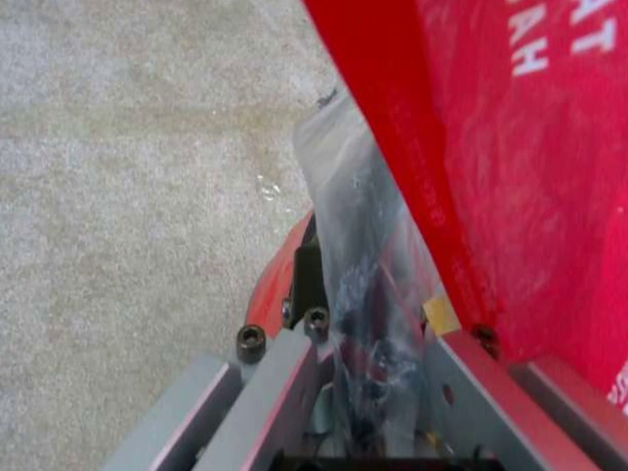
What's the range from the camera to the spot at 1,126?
39.5cm
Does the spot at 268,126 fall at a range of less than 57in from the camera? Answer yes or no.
yes
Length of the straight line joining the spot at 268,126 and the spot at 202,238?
21.2cm
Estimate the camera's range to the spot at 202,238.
44.2cm
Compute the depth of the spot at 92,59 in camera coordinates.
48.9cm
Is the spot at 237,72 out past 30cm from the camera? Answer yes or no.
yes
